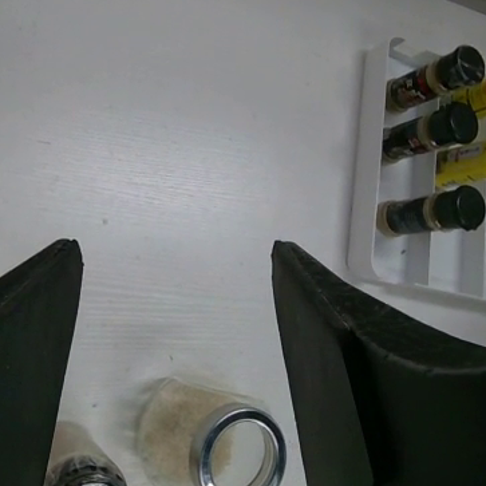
the black-capped bottle at <455, 71> length: 101 mm
lens-to-black-capped bottle at <455, 71> distance: 494 mm
the black-capped bottle at <455, 71> breadth: 34 mm
depth to the yellow label at <474, 162>: 523 mm
